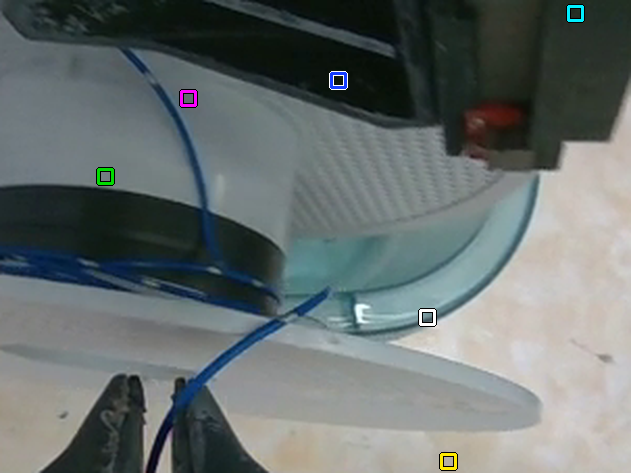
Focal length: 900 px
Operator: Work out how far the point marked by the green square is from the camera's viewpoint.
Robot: About 17.9 cm.
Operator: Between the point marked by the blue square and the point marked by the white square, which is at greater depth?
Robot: The farther one is the point marked by the white square.
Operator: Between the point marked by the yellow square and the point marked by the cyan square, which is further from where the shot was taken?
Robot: The point marked by the yellow square.
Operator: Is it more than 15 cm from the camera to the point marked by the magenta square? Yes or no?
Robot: yes
